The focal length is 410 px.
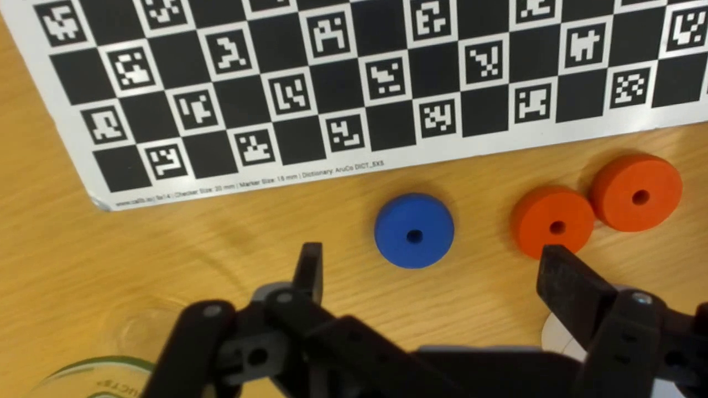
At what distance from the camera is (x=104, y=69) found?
162mm

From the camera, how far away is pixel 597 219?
0.20 meters

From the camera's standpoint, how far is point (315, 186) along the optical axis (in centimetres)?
19.2

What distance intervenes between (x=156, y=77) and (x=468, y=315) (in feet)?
0.62

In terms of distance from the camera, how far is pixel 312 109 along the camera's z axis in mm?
170

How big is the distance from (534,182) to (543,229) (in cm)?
2.3

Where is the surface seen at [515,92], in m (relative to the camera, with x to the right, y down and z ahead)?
(0.066, -0.045, 0.168)

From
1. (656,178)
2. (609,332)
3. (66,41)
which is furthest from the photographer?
(656,178)

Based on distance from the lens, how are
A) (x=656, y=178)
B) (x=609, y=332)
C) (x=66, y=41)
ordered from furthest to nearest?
(x=656, y=178)
(x=66, y=41)
(x=609, y=332)

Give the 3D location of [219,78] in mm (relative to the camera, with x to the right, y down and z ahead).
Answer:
(-55, -50, 164)

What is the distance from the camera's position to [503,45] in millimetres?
161

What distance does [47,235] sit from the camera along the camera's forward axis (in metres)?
0.20

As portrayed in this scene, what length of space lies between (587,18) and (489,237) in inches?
4.02

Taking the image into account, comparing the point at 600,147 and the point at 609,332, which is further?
the point at 600,147

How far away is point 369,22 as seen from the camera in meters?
0.16

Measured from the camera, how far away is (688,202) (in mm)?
196

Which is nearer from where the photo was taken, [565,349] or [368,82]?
[368,82]

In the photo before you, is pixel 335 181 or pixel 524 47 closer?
pixel 524 47

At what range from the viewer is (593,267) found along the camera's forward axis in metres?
0.21

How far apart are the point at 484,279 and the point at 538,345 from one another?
5.6cm

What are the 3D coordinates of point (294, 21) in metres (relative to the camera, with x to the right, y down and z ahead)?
(-0.023, -0.069, 0.156)

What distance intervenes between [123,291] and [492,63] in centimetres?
21.0

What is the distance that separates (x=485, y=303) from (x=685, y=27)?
0.485 ft
